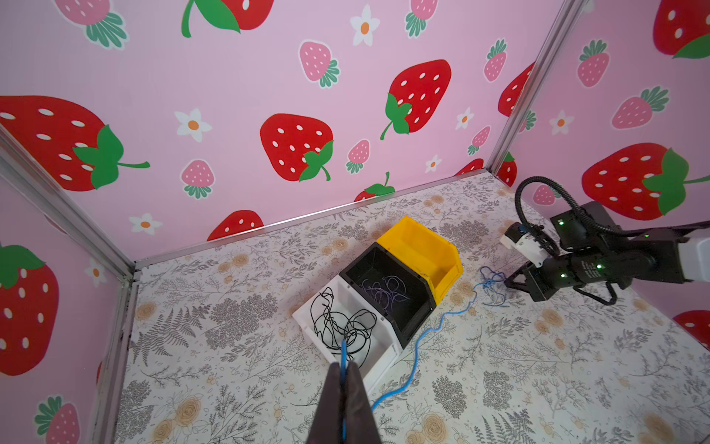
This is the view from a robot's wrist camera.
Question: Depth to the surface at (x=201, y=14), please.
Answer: It's 400 millimetres away.

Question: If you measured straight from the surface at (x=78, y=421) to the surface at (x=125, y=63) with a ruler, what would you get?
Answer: Roughly 574 millimetres.

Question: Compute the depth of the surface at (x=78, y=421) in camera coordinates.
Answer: Somewhere near 426 millimetres.

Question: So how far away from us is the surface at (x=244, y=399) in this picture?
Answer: Approximately 446 millimetres.

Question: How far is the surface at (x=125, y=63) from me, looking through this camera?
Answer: Looks like 404 millimetres.

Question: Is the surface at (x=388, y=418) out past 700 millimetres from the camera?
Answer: no

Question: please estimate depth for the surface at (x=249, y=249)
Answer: 658 millimetres, roughly.

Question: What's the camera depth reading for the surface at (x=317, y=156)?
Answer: Roughly 651 millimetres from the viewpoint.

